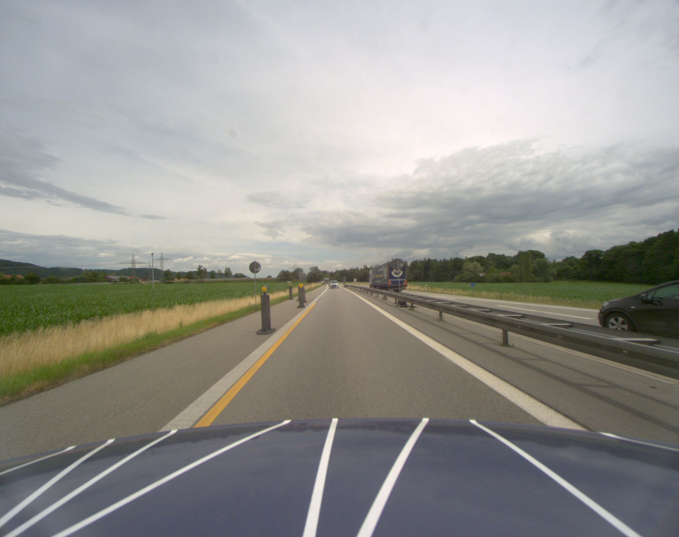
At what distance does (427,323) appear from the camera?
10.3 metres

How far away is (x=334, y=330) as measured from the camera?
905 centimetres

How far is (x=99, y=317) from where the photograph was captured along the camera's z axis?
19618 mm

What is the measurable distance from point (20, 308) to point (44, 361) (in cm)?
2801

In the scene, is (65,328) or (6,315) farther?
(6,315)

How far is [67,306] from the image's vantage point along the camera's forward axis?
27.2 m

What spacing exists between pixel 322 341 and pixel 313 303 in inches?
498

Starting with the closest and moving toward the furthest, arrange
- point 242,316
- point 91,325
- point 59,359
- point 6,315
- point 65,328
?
point 59,359
point 242,316
point 65,328
point 91,325
point 6,315

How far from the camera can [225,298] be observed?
40709 millimetres

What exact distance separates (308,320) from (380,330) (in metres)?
3.84

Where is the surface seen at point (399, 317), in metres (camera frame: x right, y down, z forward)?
(2.63, 2.16, 11.62)

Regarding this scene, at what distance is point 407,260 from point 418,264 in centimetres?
140

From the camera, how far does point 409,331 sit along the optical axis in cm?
846

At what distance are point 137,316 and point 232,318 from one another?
1322 cm

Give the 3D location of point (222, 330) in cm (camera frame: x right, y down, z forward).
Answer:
(-427, 227, 966)

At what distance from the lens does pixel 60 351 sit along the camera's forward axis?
8061 mm

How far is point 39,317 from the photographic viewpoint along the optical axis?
19.6 m

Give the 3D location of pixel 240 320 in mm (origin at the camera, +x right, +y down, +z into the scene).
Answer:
(-4608, 2438, 12305)

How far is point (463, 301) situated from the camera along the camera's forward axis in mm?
21139

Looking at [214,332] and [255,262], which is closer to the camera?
[214,332]

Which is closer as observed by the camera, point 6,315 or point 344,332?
point 344,332

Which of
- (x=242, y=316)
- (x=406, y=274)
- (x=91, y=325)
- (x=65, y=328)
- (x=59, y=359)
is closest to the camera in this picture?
(x=59, y=359)

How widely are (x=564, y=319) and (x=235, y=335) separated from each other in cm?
1314
